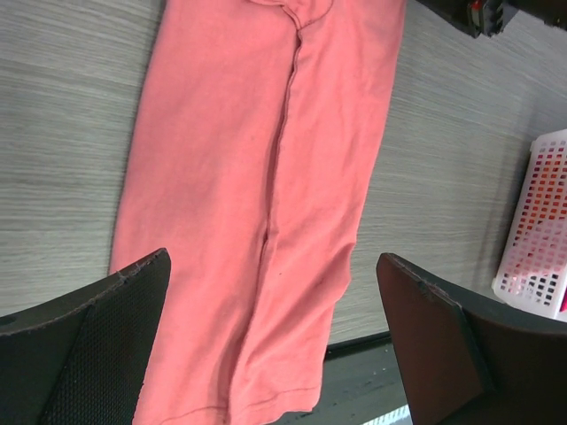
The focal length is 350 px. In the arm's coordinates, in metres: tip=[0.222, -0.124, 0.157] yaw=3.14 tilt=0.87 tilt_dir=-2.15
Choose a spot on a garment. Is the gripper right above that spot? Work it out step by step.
Garment: pixel (260, 123)
Going straight down, the gripper lands at: (175, 209)
Offset right in the image ≈ 0.075 m
Offset up in the image ≈ 0.067 m
Image right, in the arm's axes = (cos(yaw), sin(yaw)) = (cos(3.14), sin(3.14)) = (-1.000, 0.002)
Image up, in the arm's axes = (-sin(yaw), cos(yaw)) = (-0.002, -1.000)
Move = offset right * image right + offset up * image up = 0.075 * (-1.000, 0.002) + 0.067 * (-0.002, -1.000) = (-0.075, -0.067) m
Goal = tip + move = (0.222, -0.124) + (-0.075, -0.067) = (0.147, -0.191) m
Distance to move = sqrt((-0.075)^2 + (-0.067)^2) = 0.101 m
Lined up (within 0.02 m)? 0.101 >= 0.02, so no
